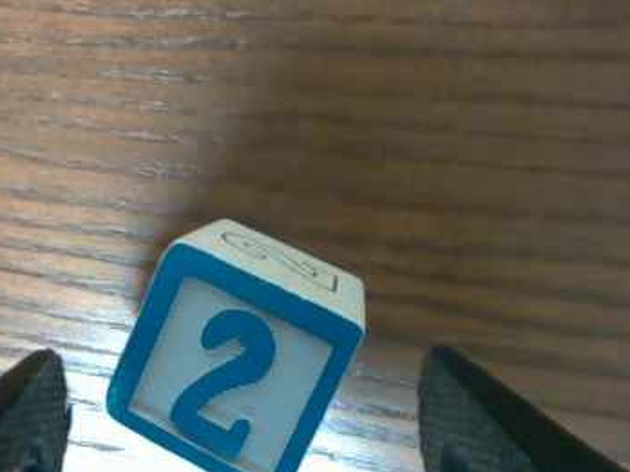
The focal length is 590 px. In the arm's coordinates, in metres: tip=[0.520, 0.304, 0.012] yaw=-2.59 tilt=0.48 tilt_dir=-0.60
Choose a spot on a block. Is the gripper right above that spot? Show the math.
Block: at (250, 322)
Where the gripper would land: (234, 393)
Error right in the image ~ 0.005 m
Error up in the image ~ 0.016 m
Image right, in the arm's axes = (cos(yaw), sin(yaw)) = (cos(-2.59), sin(-2.59)) = (-0.852, -0.524)
Image up, in the arm's axes = (-sin(yaw), cos(yaw)) = (0.524, -0.852)
Move = error right * image right + error up * image up = 0.005 * (-0.852, -0.524) + 0.016 * (0.524, -0.852) = (0.004, -0.016) m
Goal = tip + move = (0.520, 0.304) + (0.004, -0.016) = (0.524, 0.288) m
Length of the move = sqrt(0.004**2 + (-0.016)**2) = 0.016 m
Lined up (within 0.02 m)? 0.016 < 0.02, so yes
